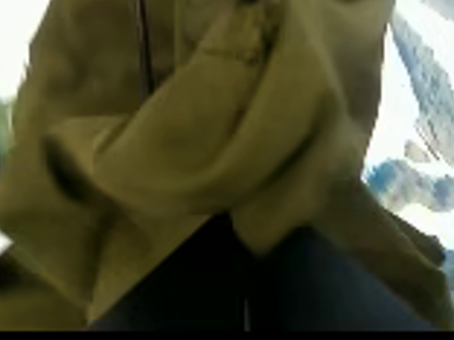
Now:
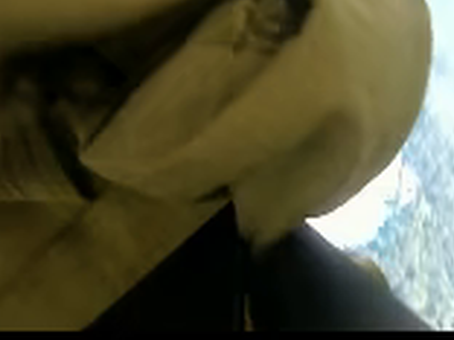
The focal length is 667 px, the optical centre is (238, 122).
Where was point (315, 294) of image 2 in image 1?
on the gripper
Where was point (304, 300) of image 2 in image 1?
on the gripper
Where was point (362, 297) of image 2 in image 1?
on the gripper
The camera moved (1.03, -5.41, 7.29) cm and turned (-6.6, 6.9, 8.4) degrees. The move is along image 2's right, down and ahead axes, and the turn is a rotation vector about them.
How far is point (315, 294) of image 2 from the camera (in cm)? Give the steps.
Match in image 1: it moves with the camera, so can't triangulate
Depth by eye ≈ 11.3 cm
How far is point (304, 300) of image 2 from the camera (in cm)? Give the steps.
Match in image 1: it moves with the camera, so can't triangulate
Depth by eye ≈ 11.6 cm
